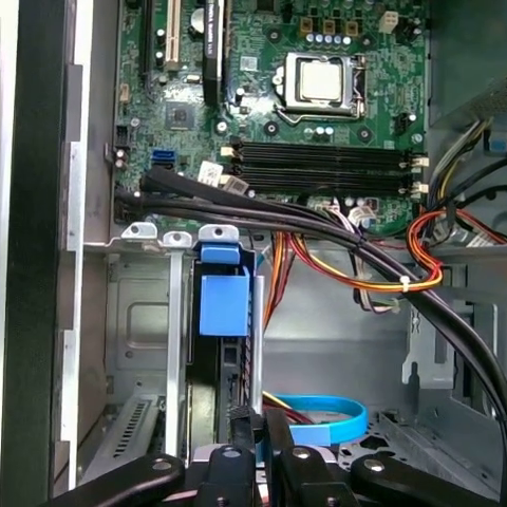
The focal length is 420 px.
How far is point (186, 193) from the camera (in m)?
0.26
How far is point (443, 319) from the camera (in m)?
0.24
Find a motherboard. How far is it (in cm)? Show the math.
Position in the image: (274, 99)
Edge pixels: (117, 107), (424, 118)
Size in the image = sqrt((424 - 117)**2 + (118 - 107)**2) = 307 px
Physical size ~ 24.5 cm
Depth = focal length * physical size / size in the image = 420 * 24.5 / 307 = 33.5 cm
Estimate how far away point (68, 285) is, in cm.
16.7
